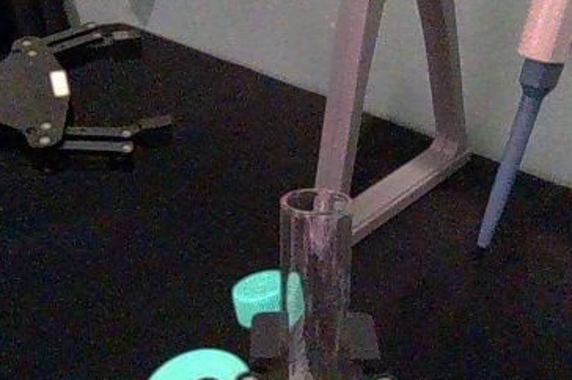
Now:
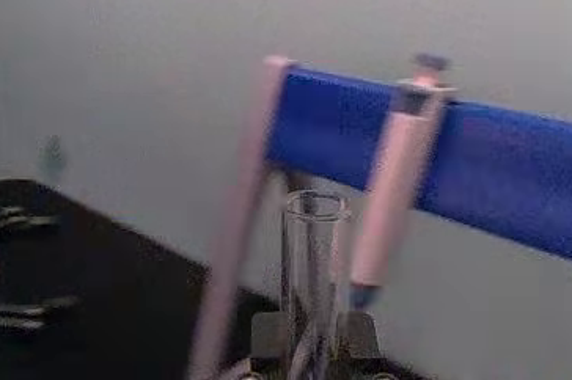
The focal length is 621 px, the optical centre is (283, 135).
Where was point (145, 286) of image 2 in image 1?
[254, 117]
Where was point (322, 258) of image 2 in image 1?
moved
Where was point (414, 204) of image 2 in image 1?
out of view
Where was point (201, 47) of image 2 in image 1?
out of view
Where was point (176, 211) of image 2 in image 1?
[279, 34]
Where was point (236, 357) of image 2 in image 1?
[363, 182]
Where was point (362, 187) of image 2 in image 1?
out of view
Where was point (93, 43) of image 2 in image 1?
out of view
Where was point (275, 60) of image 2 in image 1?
out of view
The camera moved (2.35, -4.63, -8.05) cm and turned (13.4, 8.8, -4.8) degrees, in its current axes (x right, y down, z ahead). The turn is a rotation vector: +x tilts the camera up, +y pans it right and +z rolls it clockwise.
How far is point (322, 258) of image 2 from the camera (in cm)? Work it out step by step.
Match in image 1: it moved, so can't triangulate
Estimated depth ≈ 13.9 cm
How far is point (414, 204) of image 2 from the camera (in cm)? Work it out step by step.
Match in image 1: out of view, so can't triangulate
Estimated depth ≈ 36.7 cm
